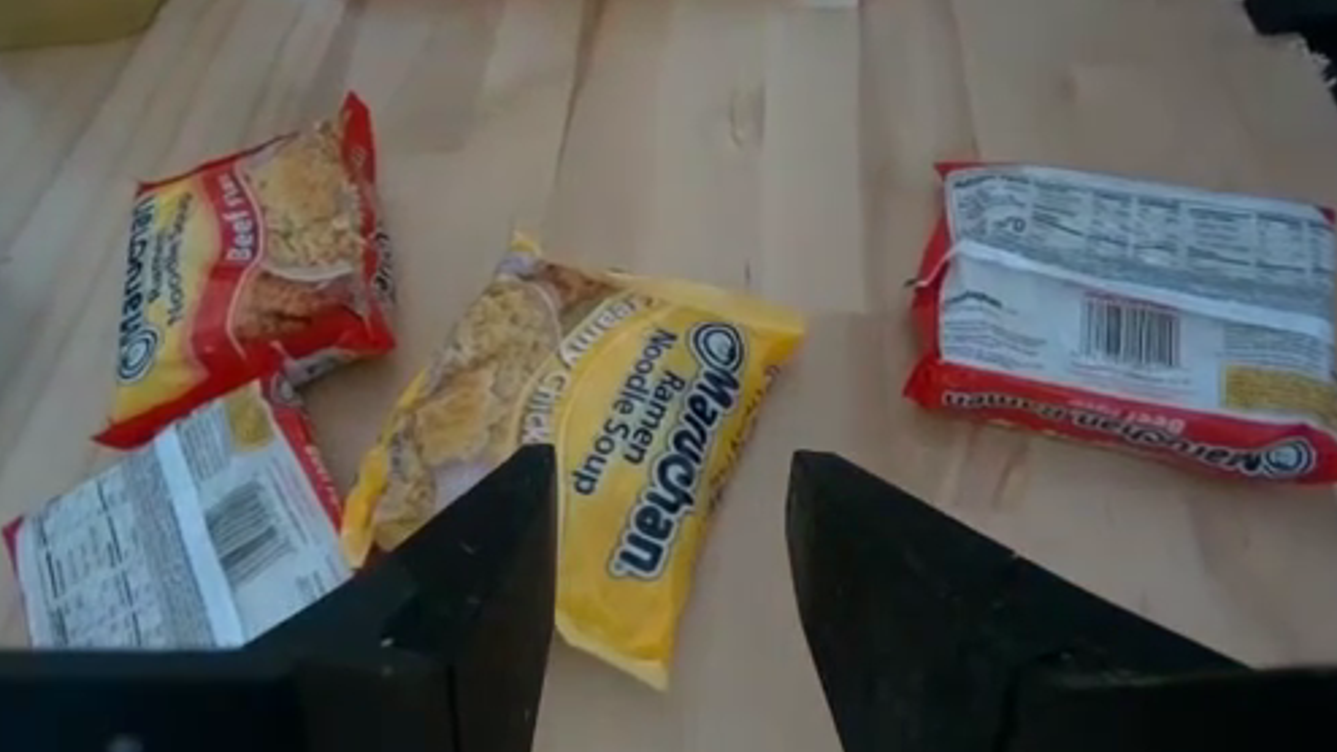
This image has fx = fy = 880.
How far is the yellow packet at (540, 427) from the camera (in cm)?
29.7
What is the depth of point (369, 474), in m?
0.284
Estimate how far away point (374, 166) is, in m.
0.400
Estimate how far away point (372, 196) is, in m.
0.376
